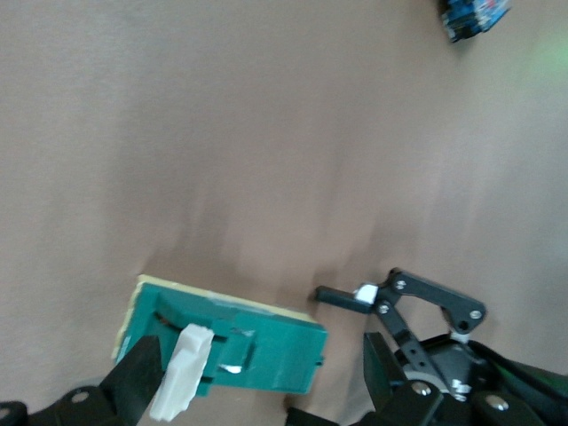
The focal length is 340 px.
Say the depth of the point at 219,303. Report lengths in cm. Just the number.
19

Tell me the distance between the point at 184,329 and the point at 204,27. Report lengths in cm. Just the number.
17

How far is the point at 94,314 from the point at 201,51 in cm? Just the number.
16

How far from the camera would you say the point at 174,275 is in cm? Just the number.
21

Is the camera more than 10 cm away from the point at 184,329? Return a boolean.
true

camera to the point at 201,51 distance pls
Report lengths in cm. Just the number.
20

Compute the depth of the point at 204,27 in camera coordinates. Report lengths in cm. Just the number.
20

